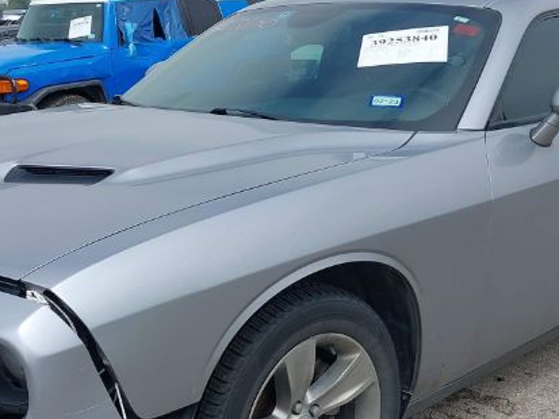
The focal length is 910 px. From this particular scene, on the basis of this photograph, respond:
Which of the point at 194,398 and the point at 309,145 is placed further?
the point at 309,145

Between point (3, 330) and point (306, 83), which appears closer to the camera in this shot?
point (3, 330)

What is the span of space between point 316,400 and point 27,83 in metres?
6.55

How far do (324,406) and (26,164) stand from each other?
1044 millimetres

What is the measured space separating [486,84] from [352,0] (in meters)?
0.82

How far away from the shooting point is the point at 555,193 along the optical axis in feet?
9.72

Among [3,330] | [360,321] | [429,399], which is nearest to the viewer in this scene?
[3,330]

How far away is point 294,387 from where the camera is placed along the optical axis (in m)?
2.27

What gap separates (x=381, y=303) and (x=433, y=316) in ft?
0.51

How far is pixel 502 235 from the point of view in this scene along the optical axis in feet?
9.10

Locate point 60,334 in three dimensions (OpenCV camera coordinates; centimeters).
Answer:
(-42, 24, 175)

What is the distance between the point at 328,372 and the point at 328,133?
2.58 feet

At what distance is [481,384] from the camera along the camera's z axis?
3.56 metres

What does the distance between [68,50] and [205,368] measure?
7.34 meters

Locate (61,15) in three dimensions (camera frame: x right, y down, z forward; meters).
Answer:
(-2.26, -2.02, 9.51)

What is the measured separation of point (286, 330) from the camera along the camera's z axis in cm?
215

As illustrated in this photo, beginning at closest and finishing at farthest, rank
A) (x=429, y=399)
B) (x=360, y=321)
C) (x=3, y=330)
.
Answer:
(x=3, y=330)
(x=360, y=321)
(x=429, y=399)

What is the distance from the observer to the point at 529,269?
2.93 metres

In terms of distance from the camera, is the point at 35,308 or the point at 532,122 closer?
the point at 35,308

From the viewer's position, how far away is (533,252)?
2.92 meters

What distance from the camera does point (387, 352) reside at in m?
2.49

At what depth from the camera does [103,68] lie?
881cm

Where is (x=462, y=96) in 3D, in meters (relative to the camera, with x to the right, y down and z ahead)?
(0.58, -0.36, 2.93)
